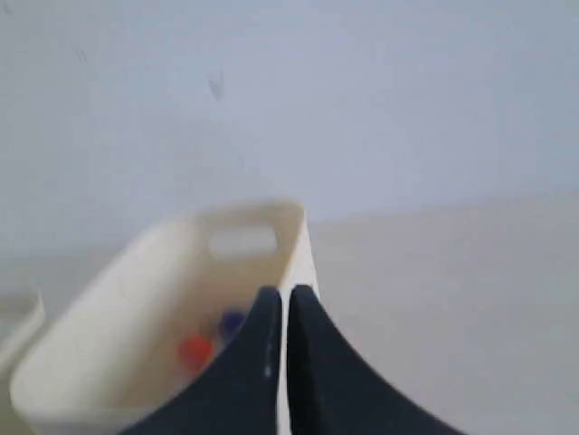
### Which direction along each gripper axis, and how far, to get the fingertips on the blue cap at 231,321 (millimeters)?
60 to the left; 234 down; 325 forward

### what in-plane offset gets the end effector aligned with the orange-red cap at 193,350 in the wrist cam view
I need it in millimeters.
98 to the left; 247 down

